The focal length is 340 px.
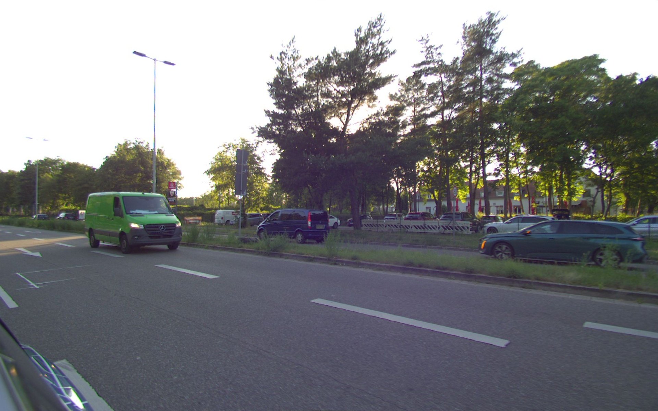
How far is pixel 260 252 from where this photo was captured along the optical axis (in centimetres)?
1164

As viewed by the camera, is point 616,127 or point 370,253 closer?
point 370,253

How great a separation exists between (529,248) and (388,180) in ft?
36.4

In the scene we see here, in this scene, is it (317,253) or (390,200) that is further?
(390,200)

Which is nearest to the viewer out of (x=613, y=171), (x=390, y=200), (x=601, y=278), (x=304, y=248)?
(x=601, y=278)

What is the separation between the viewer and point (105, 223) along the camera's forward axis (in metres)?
13.7

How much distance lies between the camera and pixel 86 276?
813 centimetres

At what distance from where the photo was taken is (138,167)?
168 feet

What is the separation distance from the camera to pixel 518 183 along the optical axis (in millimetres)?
42246

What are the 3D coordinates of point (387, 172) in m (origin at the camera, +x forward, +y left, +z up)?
(21.93, -4.08, 1.96)

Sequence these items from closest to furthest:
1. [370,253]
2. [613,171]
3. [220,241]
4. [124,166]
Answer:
[370,253] < [220,241] < [613,171] < [124,166]

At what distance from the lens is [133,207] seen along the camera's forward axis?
49.6 ft

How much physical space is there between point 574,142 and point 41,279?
3651 cm

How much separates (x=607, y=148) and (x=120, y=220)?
114 feet

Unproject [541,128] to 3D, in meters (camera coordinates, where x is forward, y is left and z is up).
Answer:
(29.85, -19.04, 6.42)

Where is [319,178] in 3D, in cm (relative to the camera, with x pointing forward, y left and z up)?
(2559, 32, 188)

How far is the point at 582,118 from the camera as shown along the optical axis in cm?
2821

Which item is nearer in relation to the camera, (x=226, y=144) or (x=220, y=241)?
(x=220, y=241)

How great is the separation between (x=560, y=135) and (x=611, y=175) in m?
5.02

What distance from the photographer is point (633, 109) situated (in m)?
27.8

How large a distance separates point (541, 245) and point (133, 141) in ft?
186

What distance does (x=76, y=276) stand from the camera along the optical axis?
26.7ft

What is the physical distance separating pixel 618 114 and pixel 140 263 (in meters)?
36.3
